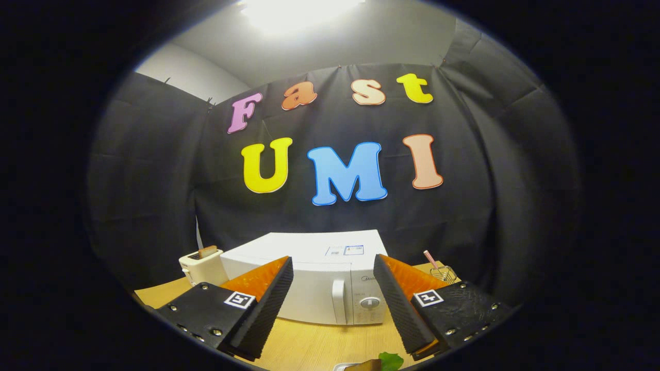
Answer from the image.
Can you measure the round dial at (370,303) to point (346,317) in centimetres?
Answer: Approx. 9.6 centimeters
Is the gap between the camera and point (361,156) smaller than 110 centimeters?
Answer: Yes
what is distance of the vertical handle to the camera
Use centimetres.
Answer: Approx. 26.4 centimeters
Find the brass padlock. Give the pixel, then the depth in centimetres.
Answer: Not in the image
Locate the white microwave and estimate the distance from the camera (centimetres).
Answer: (314,278), 30.2 centimeters
